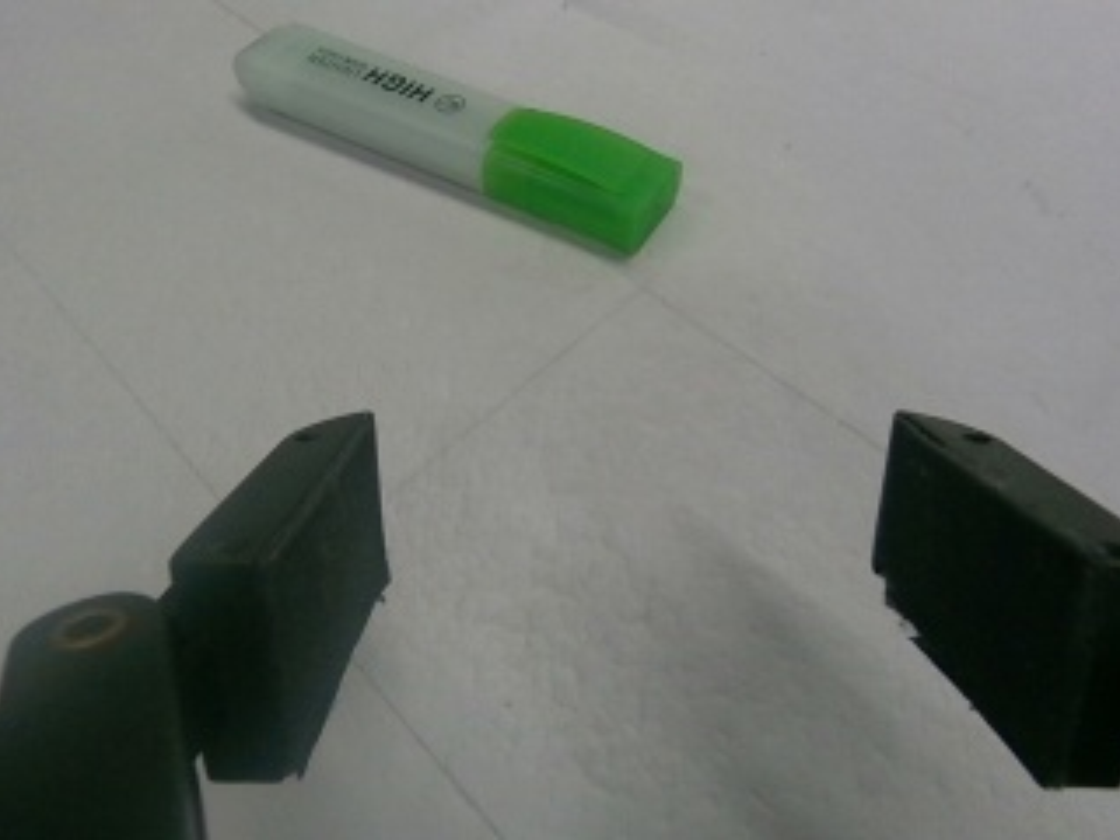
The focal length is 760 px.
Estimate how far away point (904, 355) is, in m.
0.156
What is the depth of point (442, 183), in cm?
18.6
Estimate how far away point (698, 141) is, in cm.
19.3
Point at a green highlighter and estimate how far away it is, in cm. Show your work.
Pixel: (551, 166)
Edge pixels: (437, 173), (472, 89)
Size in the image = √((472 - 437)² + (173 - 89)²) = 91 px
Actual size ≈ 2.2 cm
Distance = focal length · actual size / size in the image = 760 · 2.2 / 91 = 18.4 cm
